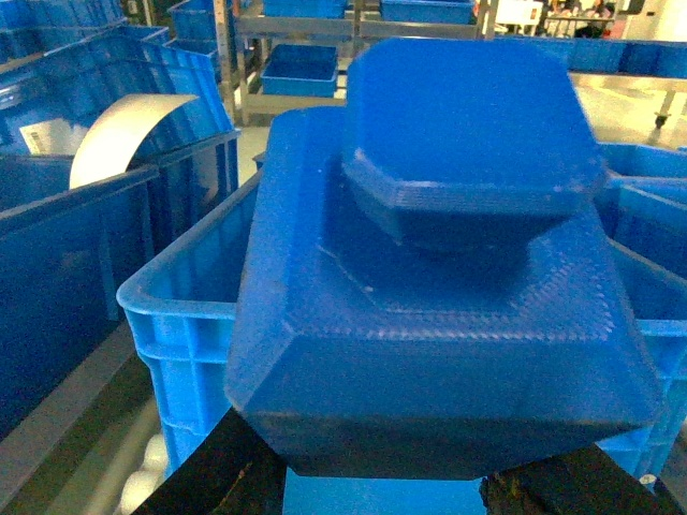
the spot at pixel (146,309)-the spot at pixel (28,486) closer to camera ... the spot at pixel (146,309)
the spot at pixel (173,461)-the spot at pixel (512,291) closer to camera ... the spot at pixel (512,291)
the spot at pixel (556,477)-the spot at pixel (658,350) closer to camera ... the spot at pixel (556,477)
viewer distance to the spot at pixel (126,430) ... 35.7 centimetres
